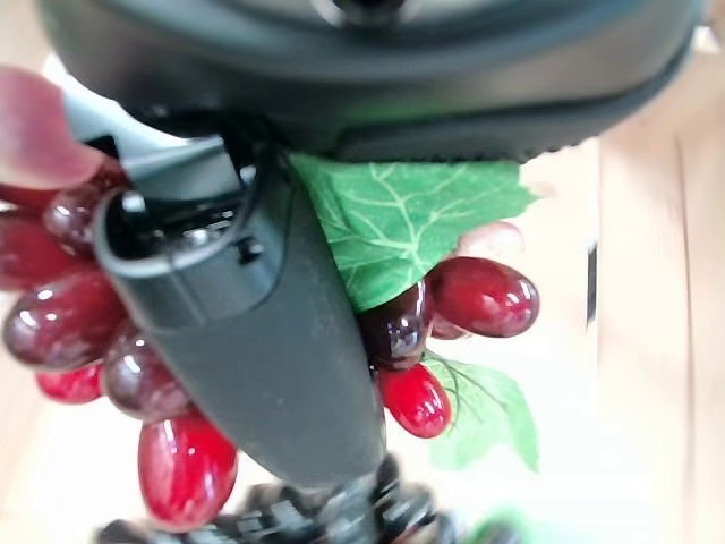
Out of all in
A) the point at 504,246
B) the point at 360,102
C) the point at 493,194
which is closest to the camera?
the point at 360,102

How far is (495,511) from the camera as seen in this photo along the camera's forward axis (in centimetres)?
17.8

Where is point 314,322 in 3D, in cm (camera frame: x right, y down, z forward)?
(-0.9, 0.7, 6.1)

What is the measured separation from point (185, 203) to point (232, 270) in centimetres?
1.4

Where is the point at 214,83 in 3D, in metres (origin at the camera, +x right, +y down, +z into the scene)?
(-0.020, -0.026, 0.045)

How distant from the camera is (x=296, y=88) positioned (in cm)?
4.6

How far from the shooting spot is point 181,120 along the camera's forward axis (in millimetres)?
51

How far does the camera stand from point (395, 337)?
8.3cm

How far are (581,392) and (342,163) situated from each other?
19.3cm

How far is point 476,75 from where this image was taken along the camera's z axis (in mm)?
44

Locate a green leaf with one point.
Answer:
(407, 221)

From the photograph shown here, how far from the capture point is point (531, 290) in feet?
0.297

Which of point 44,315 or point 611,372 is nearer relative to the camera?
point 44,315

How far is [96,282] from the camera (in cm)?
8.0

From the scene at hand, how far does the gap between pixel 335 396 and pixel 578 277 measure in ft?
0.620

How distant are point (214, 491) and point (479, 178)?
0.096m

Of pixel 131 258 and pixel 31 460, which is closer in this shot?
pixel 131 258

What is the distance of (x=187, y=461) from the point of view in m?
0.084
